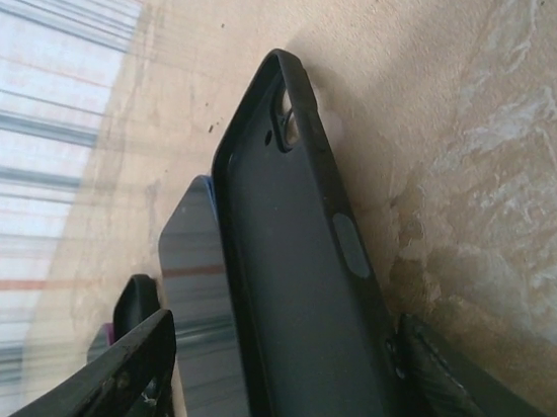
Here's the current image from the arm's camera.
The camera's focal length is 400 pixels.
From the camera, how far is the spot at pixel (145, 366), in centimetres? about 8 centimeters
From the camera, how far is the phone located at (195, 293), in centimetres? about 20 centimeters
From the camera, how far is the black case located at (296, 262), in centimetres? about 14 centimeters
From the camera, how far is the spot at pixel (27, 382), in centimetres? about 73 centimeters
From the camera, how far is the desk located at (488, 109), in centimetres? about 10 centimeters
